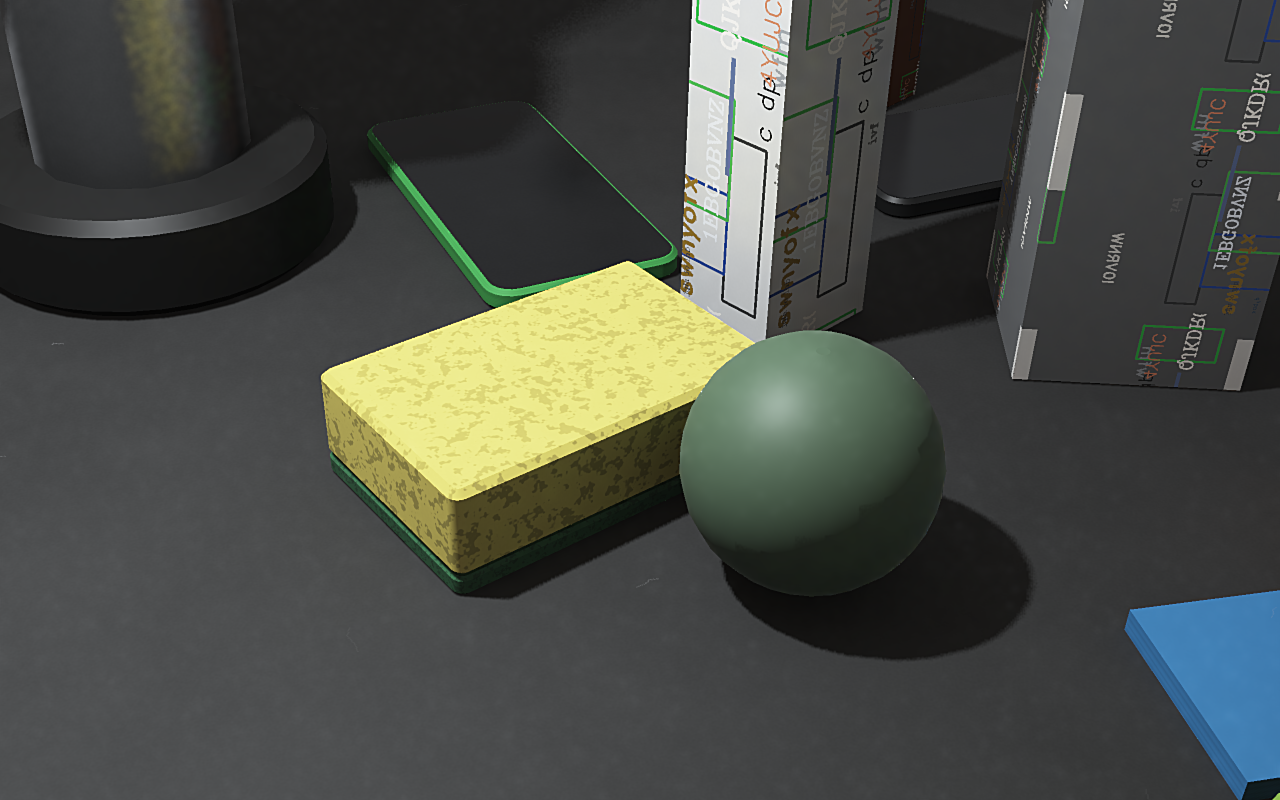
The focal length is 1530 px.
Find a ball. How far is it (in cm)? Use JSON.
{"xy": [812, 463], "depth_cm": 35.3}
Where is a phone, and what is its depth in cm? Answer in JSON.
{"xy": [515, 200], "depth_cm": 55.6}
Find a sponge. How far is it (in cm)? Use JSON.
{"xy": [526, 421], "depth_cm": 39.8}
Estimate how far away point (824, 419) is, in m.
0.354
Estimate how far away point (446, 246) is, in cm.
53.7
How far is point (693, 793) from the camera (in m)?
0.339
